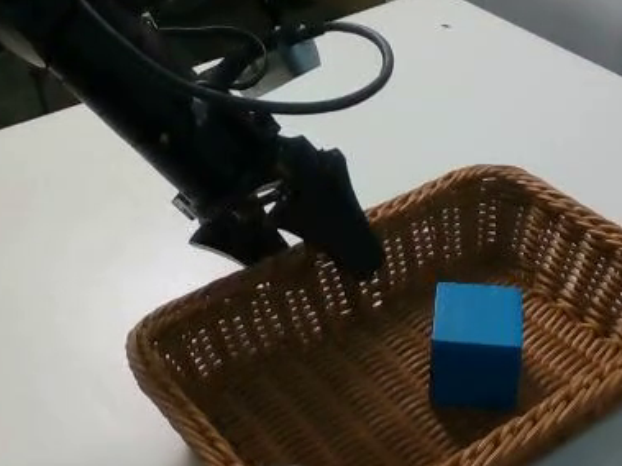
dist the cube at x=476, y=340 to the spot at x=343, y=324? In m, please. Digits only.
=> 0.117
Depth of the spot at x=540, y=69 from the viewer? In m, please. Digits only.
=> 0.935
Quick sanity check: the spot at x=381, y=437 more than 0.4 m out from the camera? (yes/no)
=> Yes
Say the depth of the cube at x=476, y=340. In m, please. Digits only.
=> 0.549
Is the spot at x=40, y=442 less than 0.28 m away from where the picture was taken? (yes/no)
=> No
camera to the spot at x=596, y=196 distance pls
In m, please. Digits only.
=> 0.769
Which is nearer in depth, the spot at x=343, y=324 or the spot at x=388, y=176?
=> spot at x=343, y=324
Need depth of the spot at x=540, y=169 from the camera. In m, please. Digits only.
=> 0.800
